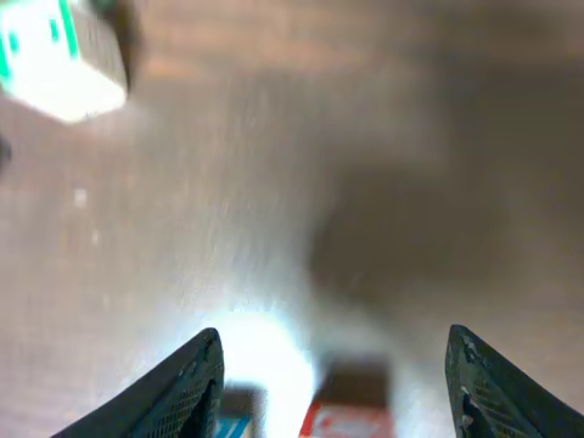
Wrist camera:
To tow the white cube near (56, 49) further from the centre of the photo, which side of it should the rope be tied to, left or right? left
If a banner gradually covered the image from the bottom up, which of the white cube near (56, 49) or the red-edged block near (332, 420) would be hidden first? the red-edged block
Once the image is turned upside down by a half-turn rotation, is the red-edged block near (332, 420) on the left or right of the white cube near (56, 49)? left
